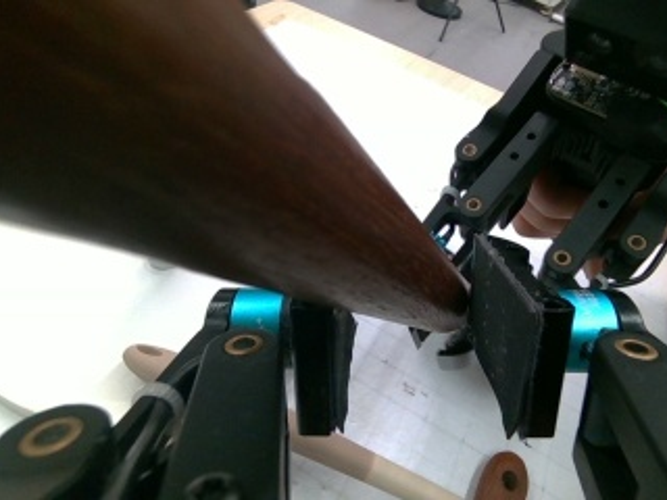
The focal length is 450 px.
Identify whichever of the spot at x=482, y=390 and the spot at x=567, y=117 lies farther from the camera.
the spot at x=482, y=390
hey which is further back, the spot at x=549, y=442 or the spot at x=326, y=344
the spot at x=549, y=442
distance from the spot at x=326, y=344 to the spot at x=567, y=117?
13.4 cm
